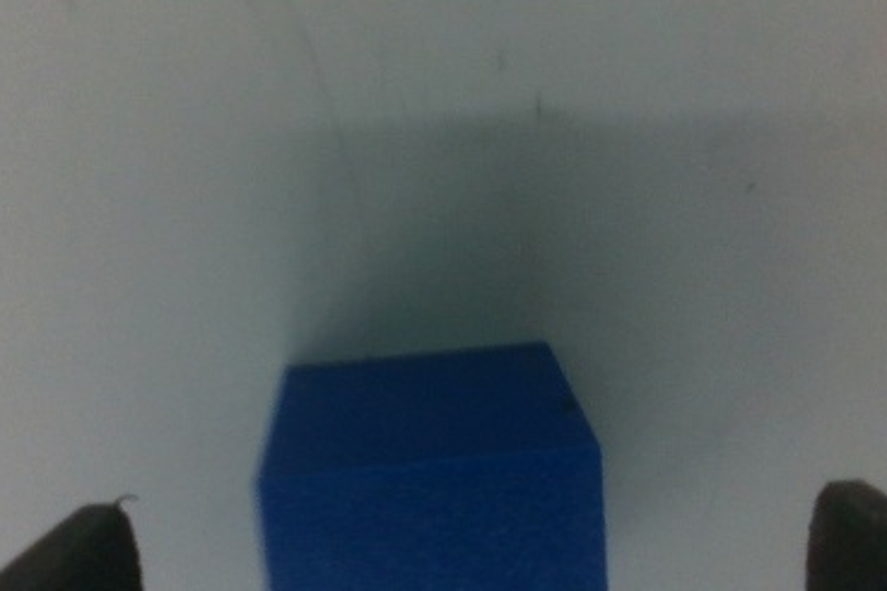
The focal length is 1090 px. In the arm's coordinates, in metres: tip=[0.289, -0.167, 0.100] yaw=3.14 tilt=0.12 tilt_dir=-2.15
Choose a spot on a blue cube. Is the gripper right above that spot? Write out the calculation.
Blue cube: at (432, 459)
Going straight down, the gripper lands at: (464, 451)
Gap right in the picture ≈ -0.004 m
Gap up in the picture ≈ -0.001 m
Picture right, in the arm's axes = (cos(yaw), sin(yaw)) = (cos(3.14), sin(3.14)) = (-1.000, 0.002)
Picture up, in the arm's axes = (-sin(yaw), cos(yaw)) = (-0.002, -1.000)
Move = gap right * picture right + gap up * picture up = -0.004 * (-1.000, 0.002) + (-0.001) * (-0.002, -1.000) = (0.004, 0.001) m
Goal = tip + move = (0.289, -0.167) + (0.004, 0.001) = (0.293, -0.166) m
Distance to move = sqrt(0.004^2 + 0.001^2) = 0.004 m
Lined up (within 0.02 m)? 0.004 < 0.02, so yes
